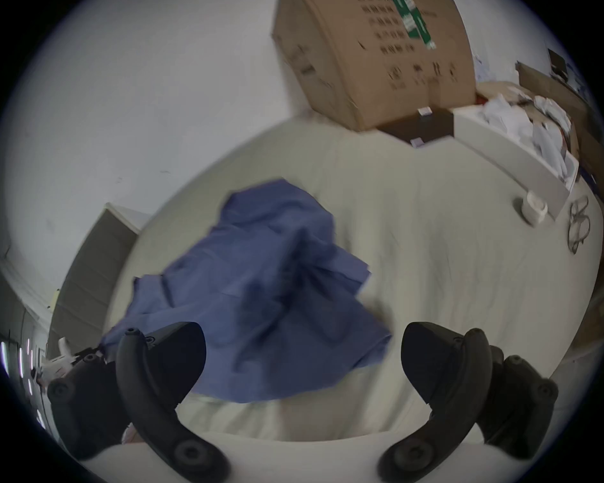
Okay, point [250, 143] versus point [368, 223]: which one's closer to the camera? Point [368, 223] is the nearer one.
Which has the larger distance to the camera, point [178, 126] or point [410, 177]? Point [178, 126] is deeper.
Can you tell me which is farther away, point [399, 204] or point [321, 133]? Point [321, 133].
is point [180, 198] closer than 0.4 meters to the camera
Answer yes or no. No
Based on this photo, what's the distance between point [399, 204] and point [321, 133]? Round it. The distance is about 0.36 meters.
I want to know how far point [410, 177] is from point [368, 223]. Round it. Somewhere around 0.11 meters.
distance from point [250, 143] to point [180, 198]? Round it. Looks like 0.39 meters.
